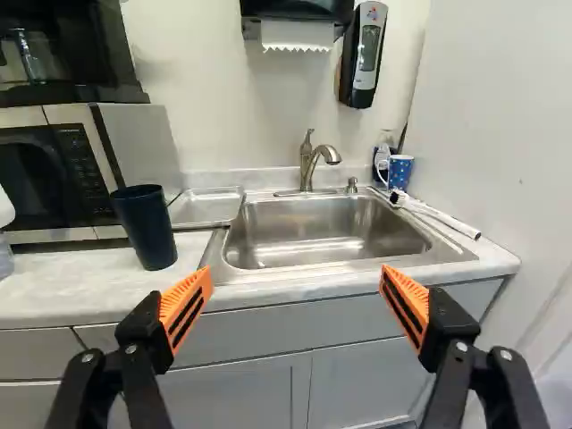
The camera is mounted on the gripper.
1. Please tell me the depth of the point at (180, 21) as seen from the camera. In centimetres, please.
Approximately 66.1 centimetres.
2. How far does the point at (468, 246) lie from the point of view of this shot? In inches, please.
Approximately 20.5 inches.
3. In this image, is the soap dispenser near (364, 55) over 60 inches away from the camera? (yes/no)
No.
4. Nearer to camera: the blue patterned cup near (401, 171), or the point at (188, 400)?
The point at (188, 400).
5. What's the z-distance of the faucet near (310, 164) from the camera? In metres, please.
Approximately 0.770 metres.
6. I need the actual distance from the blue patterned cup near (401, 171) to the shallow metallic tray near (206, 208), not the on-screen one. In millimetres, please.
Approximately 733 millimetres.
